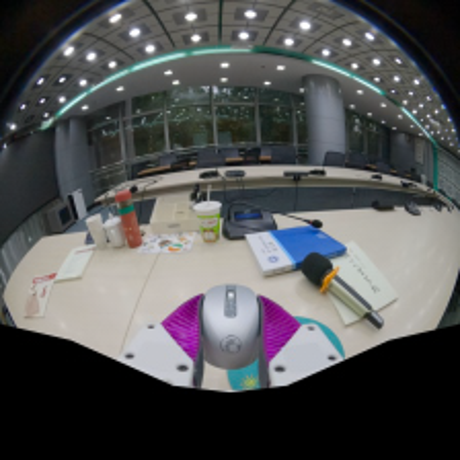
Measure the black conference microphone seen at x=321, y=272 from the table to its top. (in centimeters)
7.3
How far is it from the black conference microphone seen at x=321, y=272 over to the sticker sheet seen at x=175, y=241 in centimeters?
51.6
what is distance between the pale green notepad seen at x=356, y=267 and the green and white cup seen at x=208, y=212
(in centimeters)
49.7
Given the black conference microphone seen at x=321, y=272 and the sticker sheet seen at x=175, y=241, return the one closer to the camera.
black conference microphone
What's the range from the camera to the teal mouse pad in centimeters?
22.1
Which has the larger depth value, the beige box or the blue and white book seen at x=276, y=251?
beige box
